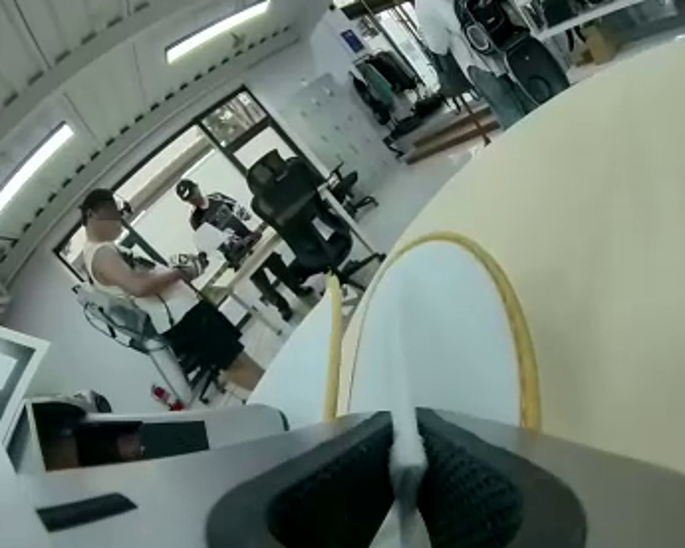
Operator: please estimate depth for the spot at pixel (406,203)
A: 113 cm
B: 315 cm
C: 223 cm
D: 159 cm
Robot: B
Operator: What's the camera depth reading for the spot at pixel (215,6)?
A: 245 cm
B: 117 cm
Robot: A
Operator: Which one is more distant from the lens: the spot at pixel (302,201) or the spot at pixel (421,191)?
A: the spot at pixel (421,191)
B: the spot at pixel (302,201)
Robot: A
